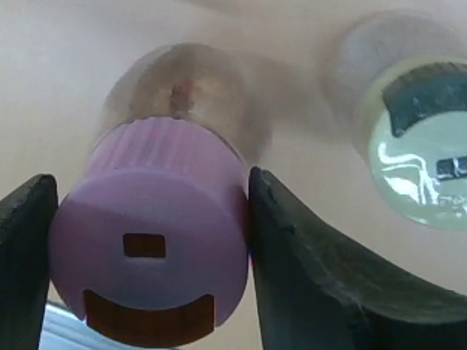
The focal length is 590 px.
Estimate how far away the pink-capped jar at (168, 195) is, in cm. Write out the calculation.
Physical span ≈ 3.8 cm
Edge pixels: (81, 181), (248, 208)
Span in the image = √((248 − 81)² + (208 − 181)²) = 169 px
Depth = focal length × physical span / span in the image = 590 × 3.8 / 169 = 13.3 cm
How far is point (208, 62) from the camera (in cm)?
28.1
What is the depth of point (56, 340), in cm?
33.9
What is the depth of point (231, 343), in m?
0.319
